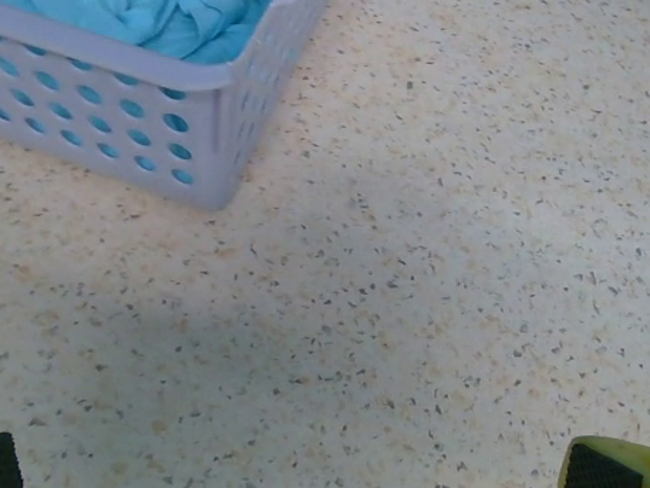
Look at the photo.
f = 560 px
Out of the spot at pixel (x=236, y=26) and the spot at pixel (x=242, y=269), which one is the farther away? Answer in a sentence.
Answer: My answer is the spot at pixel (x=236, y=26).
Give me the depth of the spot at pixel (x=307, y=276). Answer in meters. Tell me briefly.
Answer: About 0.214 m.
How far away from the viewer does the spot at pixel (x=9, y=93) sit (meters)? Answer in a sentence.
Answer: The camera is 0.181 m from the spot at pixel (x=9, y=93).
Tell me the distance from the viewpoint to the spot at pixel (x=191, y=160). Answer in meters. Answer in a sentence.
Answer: The spot at pixel (x=191, y=160) sits about 0.186 m away.
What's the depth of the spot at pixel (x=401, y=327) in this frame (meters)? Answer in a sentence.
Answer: The spot at pixel (x=401, y=327) sits about 0.211 m away.
